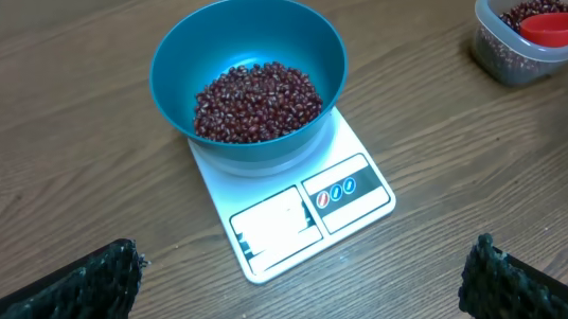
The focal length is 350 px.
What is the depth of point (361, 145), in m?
0.344
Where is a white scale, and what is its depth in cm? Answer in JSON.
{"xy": [298, 200], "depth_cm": 31.7}
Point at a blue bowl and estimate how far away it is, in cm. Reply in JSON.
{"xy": [248, 31], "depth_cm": 35.7}
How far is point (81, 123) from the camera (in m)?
0.388
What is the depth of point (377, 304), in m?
0.290
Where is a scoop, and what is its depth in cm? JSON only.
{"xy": [552, 30], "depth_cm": 39.5}
